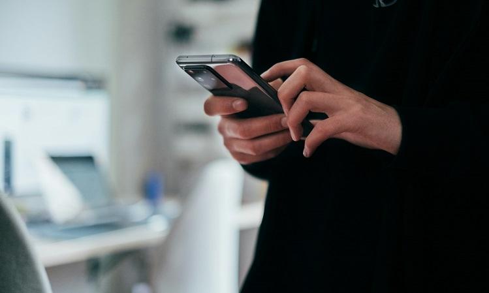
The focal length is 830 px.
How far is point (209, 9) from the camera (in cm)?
311.0
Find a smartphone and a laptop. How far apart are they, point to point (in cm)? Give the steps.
Smartphone: pixel (235, 83), depth ≈ 91.2 cm
Laptop: pixel (93, 202), depth ≈ 234.6 cm
Offset in the image plane ≈ 47.7 cm
Depth offset = 234.6 - 91.2 = 143.4 cm
Distance = sqrt(offset in the image plane^2 + depth offset^2) = sqrt(47.7^2 + 143.4^2) = 151.1 cm
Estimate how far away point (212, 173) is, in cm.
188.1
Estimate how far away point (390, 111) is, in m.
0.821
